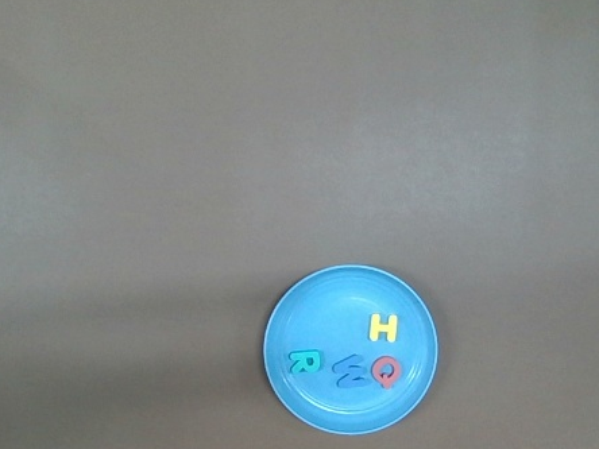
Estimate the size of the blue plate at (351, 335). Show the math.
Actual size: about 19.7 cm
Edges: (265, 349), (437, 349)
Apparent size = 437 - 265 = 172 px
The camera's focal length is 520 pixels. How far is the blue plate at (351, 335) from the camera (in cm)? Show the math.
Distance from the camera = focal length * actual size / apparent size = 520 * 19.7 / 172 = 59.6 cm
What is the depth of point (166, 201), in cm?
59.7
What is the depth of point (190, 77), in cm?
58.0
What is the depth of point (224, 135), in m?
0.587
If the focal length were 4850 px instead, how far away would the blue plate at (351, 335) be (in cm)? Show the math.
Distance from the camera = focal length * actual size / apparent size = 4850 * 19.7 / 172 = 555.5 cm
